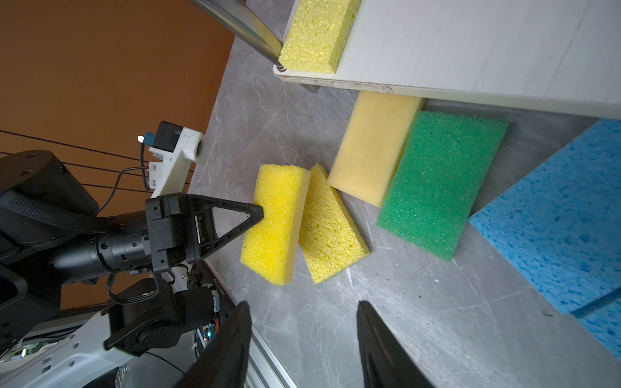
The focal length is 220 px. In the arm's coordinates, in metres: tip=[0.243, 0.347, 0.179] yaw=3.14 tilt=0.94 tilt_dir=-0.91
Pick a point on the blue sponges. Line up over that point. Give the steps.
Blue sponges: at (554, 218)
Going straight down, the gripper lands at: (406, 270)
Gap right in the image ≈ 0.105 m
Gap up in the image ≈ 0.041 m
Image right, in the arm's axes = (cos(yaw), sin(yaw)) = (cos(3.14), sin(3.14)) = (-1.000, 0.002)
Image up, in the arm's axes = (-sin(yaw), cos(yaw)) = (-0.002, -1.000)
Move = gap right * image right + gap up * image up = 0.105 * (-1.000, 0.002) + 0.041 * (-0.002, -1.000) = (-0.105, -0.041) m
Target = tip + move = (0.243, 0.347) + (-0.105, -0.041) = (0.138, 0.306) m
Distance to move = sqrt((-0.105)^2 + (-0.041)^2) = 0.113 m
Lined up before moving (within 0.02 m)? 0.113 >= 0.02, so no
